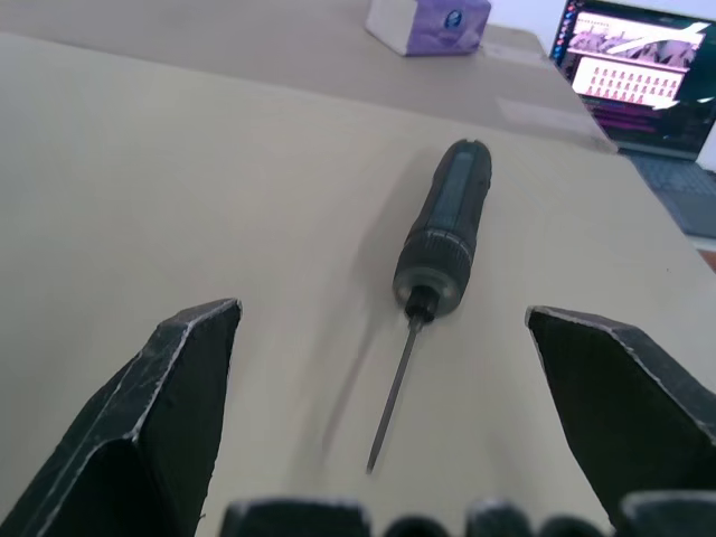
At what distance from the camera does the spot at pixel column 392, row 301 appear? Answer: Seen from the camera, the spot at pixel column 392, row 301 lies at a depth of 23.3cm.
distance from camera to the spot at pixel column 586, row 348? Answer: The spot at pixel column 586, row 348 lies at roughly 8.0cm from the camera.
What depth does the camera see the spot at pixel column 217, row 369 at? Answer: The estimated depth of the spot at pixel column 217, row 369 from the camera is 8.5cm.
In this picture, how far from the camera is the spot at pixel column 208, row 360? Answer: The scene depth at the spot at pixel column 208, row 360 is 8.0cm.
